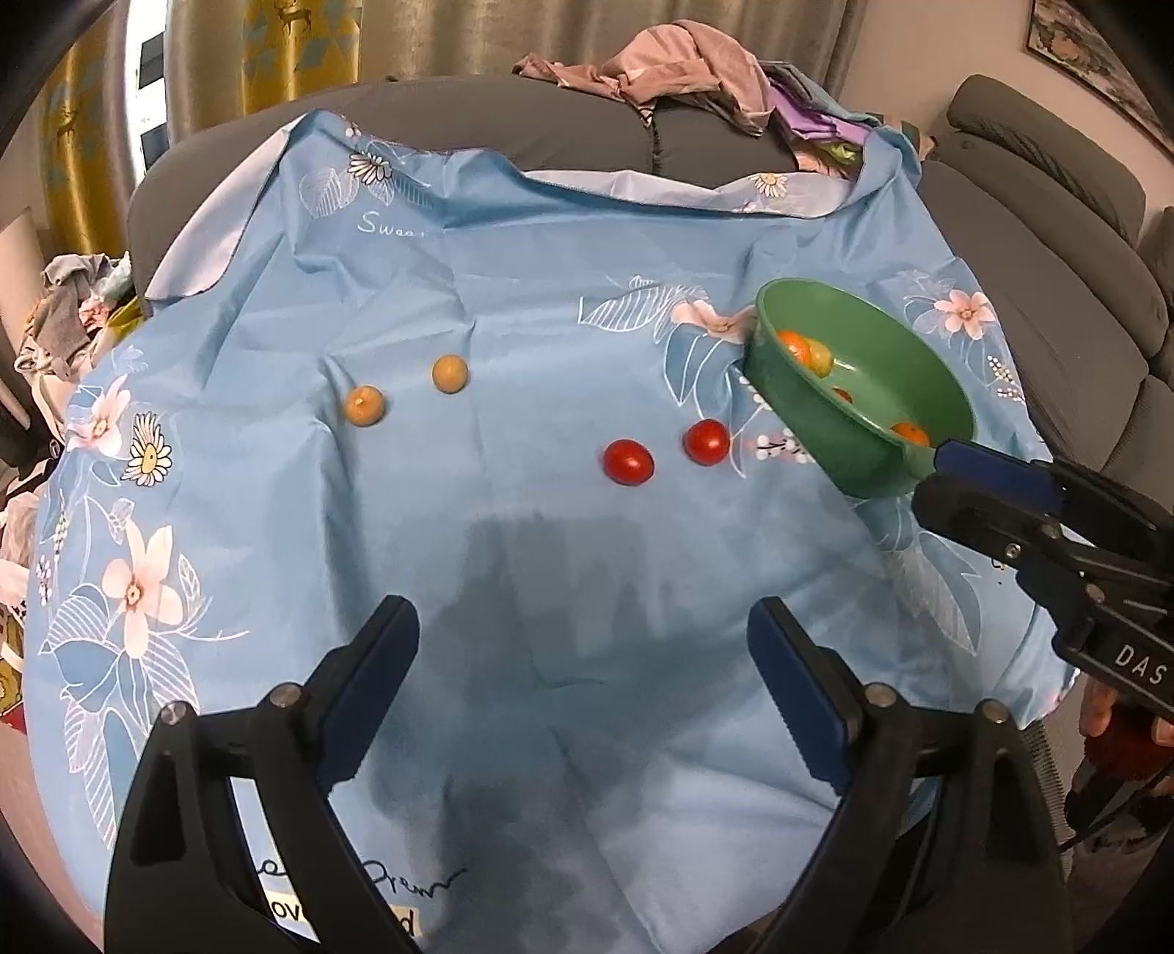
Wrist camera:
Would a ruler show the red tomato seen at 706,442 as wider than 1 cm? Return a boolean.
Answer: true
Of the two, the green bowl and the red tomato seen at 706,442, which one is farther back?
Answer: green bowl
